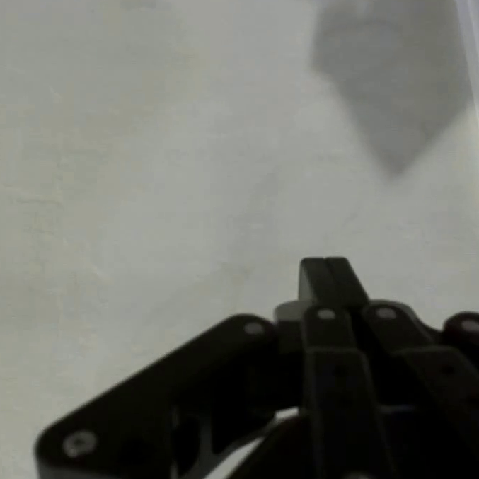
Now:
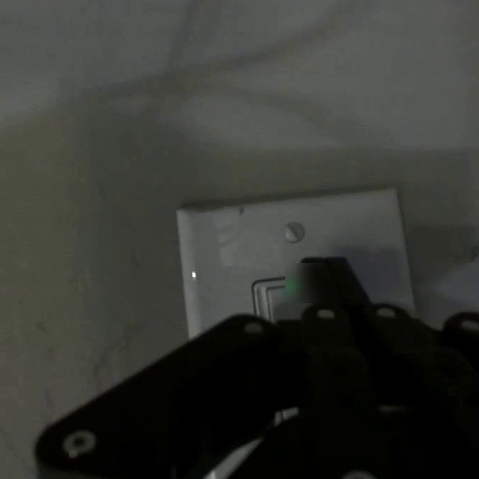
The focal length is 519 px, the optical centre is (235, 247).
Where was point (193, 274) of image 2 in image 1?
hidden
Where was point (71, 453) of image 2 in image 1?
on the gripper
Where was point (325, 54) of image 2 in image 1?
hidden
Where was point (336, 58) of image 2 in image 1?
hidden
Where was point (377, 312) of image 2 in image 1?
on the gripper
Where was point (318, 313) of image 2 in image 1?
on the gripper
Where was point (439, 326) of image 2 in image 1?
on the gripper
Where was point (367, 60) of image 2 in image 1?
hidden
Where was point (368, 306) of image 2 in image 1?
on the gripper
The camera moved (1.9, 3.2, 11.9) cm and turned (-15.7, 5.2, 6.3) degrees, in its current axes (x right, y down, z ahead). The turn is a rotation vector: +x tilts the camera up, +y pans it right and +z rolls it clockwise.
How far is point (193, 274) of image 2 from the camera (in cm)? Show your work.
Match in image 1: hidden, so can't triangulate
Estimated depth ~ 18.5 cm
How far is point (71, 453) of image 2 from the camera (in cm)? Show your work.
Match in image 1: it moves with the camera, so can't triangulate
Estimated depth ~ 8.5 cm
